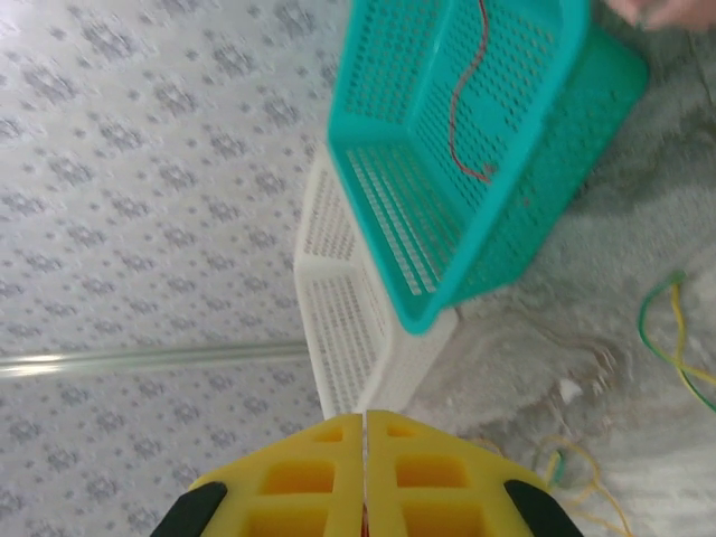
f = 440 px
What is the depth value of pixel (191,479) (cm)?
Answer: 75.5 centimeters
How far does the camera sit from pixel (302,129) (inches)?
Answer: 23.6 inches
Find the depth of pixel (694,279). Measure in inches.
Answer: 9.9 inches
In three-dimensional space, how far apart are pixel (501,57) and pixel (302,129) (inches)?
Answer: 11.4 inches
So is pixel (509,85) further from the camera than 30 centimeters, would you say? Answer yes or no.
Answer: yes
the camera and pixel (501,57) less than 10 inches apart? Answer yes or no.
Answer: no
